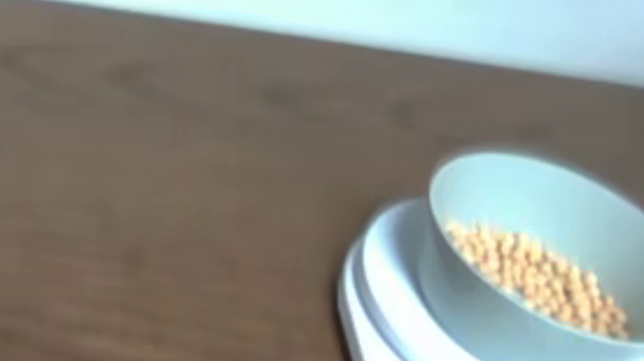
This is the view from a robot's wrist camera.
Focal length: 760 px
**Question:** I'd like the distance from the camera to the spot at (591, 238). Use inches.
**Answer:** Approximately 16.3 in.

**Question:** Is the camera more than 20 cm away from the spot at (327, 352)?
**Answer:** yep

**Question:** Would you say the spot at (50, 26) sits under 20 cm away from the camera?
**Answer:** nope

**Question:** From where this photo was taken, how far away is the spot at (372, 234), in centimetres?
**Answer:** About 39.0 cm.

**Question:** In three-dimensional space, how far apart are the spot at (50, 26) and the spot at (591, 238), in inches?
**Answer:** Roughly 14.8 in.

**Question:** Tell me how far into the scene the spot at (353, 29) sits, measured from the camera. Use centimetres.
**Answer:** 64.8 cm.

